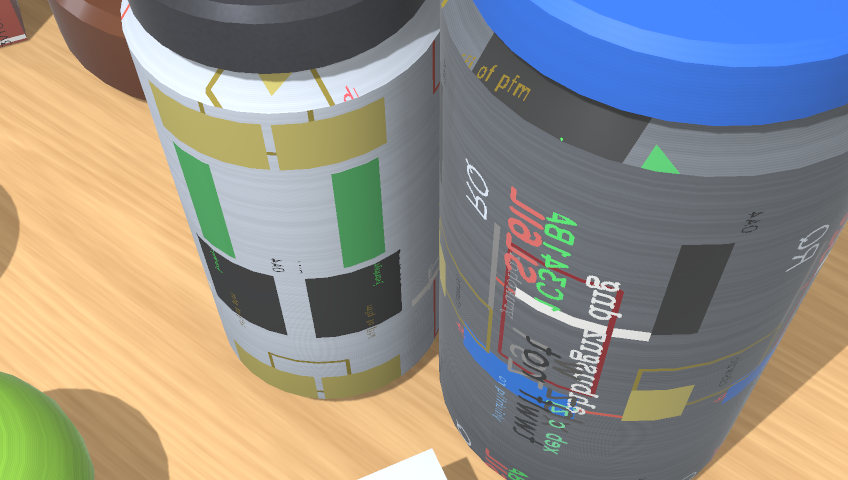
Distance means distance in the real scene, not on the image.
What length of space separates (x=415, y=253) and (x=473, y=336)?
0.026 metres

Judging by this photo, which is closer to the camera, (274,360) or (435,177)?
(435,177)

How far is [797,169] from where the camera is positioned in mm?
141

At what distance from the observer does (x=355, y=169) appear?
0.189m

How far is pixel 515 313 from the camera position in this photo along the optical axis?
18.7 centimetres

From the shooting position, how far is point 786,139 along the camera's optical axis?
140 millimetres

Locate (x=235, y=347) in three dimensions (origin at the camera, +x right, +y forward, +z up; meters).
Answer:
(-0.049, 0.262, -0.028)

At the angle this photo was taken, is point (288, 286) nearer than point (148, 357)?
Yes

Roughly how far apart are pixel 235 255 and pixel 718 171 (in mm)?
110

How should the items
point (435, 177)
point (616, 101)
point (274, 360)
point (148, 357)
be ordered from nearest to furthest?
point (616, 101) < point (435, 177) < point (274, 360) < point (148, 357)

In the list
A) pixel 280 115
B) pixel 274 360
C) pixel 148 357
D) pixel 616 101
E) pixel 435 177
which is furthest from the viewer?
pixel 148 357

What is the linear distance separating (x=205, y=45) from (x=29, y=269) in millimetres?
154

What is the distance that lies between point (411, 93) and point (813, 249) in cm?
7.4

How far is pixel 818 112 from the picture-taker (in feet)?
0.448

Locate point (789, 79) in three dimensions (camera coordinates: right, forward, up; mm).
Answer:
(47, 129, 20)

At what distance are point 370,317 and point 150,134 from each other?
0.413ft

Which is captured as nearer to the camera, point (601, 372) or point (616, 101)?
point (616, 101)

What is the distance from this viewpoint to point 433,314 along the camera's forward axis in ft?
0.849

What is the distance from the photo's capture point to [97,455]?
25.9 centimetres

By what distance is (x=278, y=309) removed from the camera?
0.226 meters

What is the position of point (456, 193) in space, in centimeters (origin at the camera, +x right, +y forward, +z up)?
(0.6, 18.2, 0.8)

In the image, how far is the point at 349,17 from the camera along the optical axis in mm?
163

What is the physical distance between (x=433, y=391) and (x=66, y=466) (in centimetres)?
9.5
